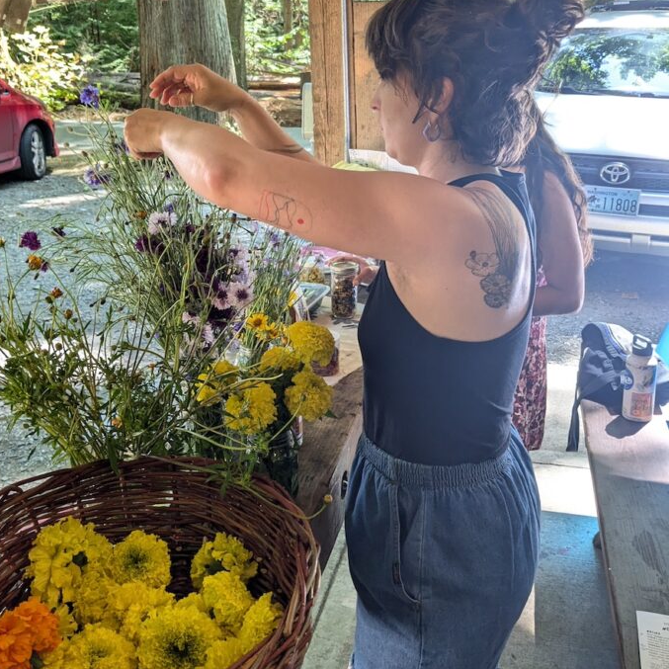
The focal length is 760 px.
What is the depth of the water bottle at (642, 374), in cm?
239.8
